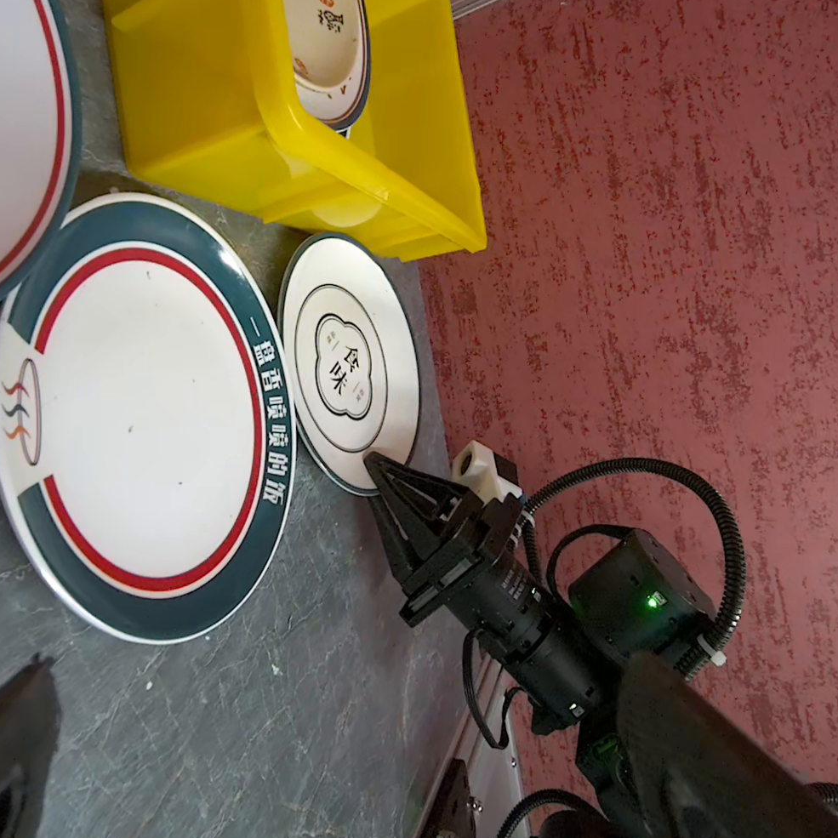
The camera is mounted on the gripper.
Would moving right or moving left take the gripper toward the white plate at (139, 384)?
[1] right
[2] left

2

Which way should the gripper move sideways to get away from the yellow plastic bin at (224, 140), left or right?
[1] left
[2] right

2

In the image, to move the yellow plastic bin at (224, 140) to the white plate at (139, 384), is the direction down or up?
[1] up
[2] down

2

